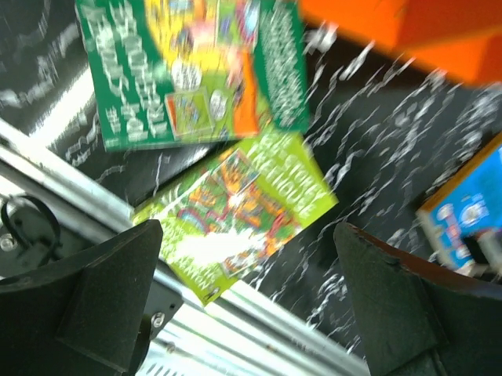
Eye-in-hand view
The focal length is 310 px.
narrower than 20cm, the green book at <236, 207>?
yes
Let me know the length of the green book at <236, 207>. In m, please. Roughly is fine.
0.20m
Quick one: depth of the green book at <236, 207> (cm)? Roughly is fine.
34cm
